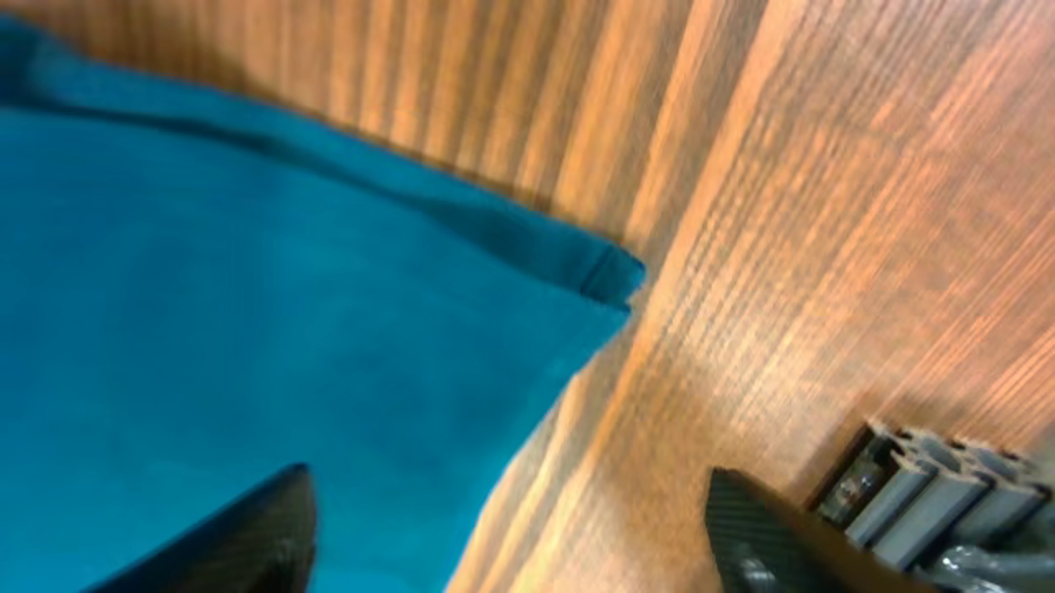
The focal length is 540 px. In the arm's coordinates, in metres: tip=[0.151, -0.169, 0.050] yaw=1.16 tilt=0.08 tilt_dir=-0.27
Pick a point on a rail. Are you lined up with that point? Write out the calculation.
Rail: at (923, 493)
Where the gripper would land: (520, 309)
Gap right in the picture ~ 0.122 m
Gap up in the picture ~ -0.054 m
Picture right, in the arm's axes = (cos(yaw), sin(yaw)) = (cos(1.16), sin(1.16)) = (0.399, 0.917)
Picture up, in the arm's axes = (-sin(yaw), cos(yaw)) = (-0.917, 0.399)
Move = gap right * picture right + gap up * picture up = 0.122 * (0.399, 0.917) + (-0.054) * (-0.917, 0.399) = (0.098, 0.090) m
Target = tip + move = (0.151, -0.169) + (0.098, 0.090) = (0.249, -0.079) m
Length of the move = sqrt(0.098**2 + 0.090**2) = 0.133 m
Lined up (within 0.02 m)? 0.133 >= 0.02, so no
